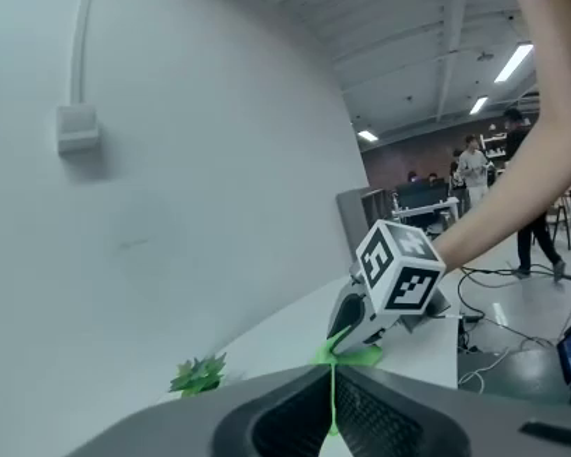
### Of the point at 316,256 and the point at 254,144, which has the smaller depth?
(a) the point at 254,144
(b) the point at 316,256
a

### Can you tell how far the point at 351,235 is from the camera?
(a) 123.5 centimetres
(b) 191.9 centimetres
a

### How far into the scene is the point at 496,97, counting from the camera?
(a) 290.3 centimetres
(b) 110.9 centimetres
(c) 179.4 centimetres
a

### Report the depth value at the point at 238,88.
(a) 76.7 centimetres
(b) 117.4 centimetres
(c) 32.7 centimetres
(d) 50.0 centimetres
a

